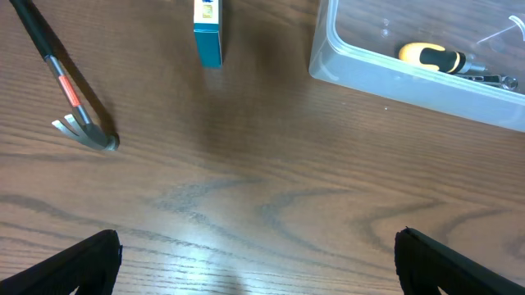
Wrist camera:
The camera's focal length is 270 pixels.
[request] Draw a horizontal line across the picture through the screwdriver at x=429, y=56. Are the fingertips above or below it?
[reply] below
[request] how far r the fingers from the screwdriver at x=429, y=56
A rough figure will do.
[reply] 30 centimetres
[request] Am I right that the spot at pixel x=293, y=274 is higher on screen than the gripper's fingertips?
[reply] no
